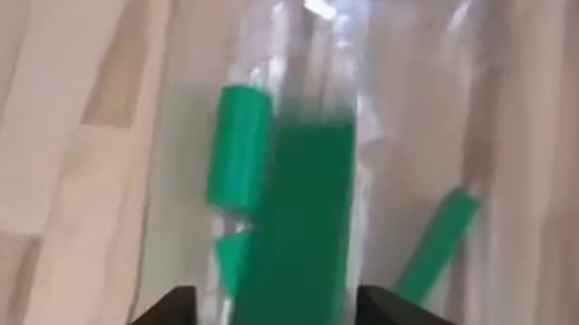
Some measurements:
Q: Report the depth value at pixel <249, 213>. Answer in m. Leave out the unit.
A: 0.283
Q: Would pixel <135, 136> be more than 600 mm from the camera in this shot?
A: No.
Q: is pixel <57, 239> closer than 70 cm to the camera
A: Yes.
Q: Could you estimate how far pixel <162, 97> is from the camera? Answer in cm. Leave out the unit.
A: 32.5
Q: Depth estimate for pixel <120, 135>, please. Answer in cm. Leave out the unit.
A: 32.0
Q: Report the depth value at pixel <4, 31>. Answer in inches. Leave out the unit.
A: 13.5
